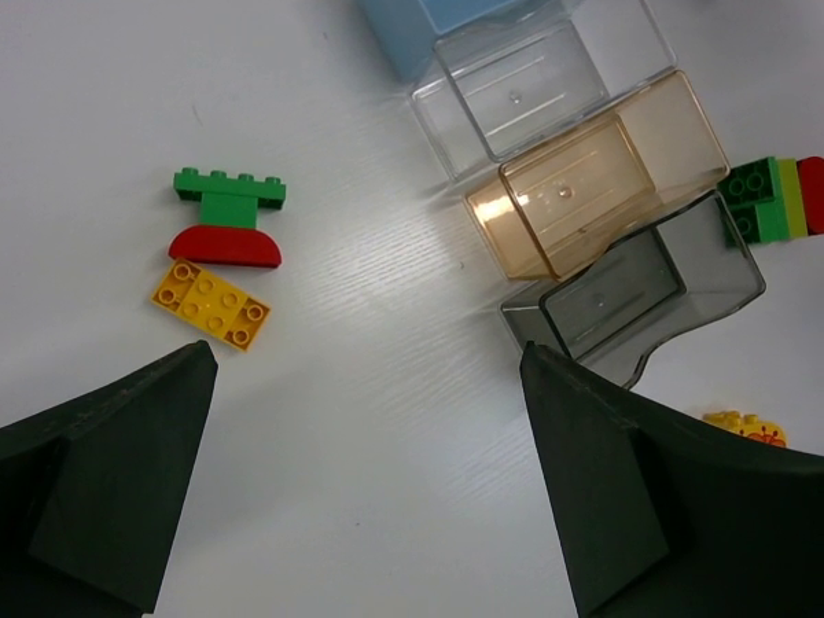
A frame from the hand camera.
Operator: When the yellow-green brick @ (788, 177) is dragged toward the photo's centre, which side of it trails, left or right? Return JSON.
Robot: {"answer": "right"}
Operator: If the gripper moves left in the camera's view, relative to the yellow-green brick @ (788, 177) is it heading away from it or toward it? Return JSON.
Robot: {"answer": "away from it"}
